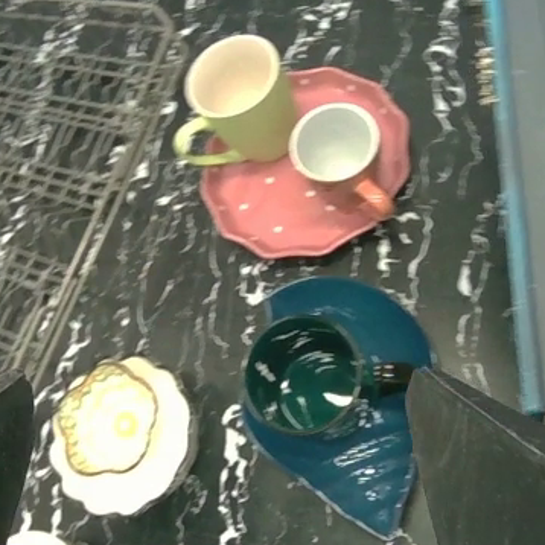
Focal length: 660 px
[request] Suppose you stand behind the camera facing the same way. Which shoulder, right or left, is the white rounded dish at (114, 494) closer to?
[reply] left
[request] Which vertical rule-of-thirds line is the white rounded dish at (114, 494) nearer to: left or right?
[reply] left
